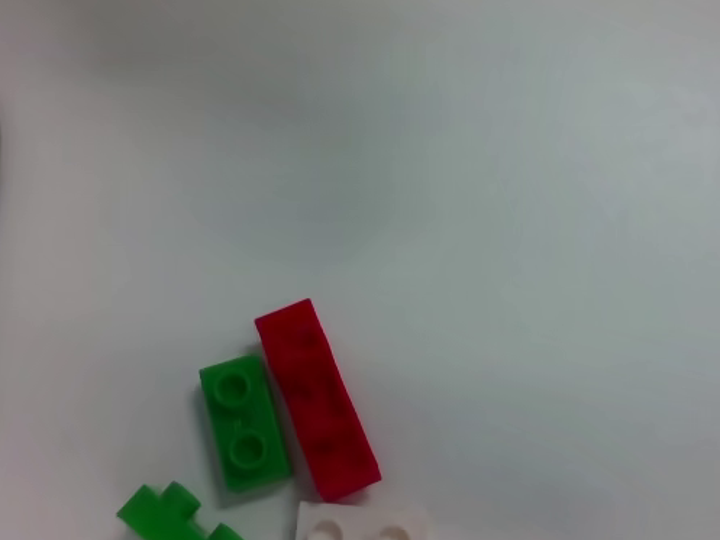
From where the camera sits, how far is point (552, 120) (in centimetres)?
24.1

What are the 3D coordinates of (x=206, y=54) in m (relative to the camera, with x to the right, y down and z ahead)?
(-0.042, -0.060, 0.250)

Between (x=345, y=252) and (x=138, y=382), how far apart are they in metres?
0.062

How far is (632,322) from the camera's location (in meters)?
0.224

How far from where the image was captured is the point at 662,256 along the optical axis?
0.750 feet

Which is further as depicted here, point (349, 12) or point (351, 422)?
point (349, 12)

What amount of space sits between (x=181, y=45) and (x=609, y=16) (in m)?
0.119

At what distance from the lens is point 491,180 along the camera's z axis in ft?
0.776

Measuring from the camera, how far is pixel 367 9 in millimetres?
252

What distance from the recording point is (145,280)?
231mm

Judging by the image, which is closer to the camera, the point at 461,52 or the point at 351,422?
the point at 351,422

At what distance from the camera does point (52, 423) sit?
22.1 cm

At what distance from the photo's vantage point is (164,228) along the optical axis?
9.25 inches

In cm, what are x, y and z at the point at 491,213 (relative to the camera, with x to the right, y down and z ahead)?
(3.5, -1.5, 23.4)

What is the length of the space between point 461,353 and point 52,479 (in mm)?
105

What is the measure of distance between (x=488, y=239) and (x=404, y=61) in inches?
2.22

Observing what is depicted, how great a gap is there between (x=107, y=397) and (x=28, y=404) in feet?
0.064

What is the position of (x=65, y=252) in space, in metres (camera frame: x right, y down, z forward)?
(-0.077, -0.004, 0.234)

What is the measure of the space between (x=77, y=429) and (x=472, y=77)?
139 mm

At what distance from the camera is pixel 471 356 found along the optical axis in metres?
0.222
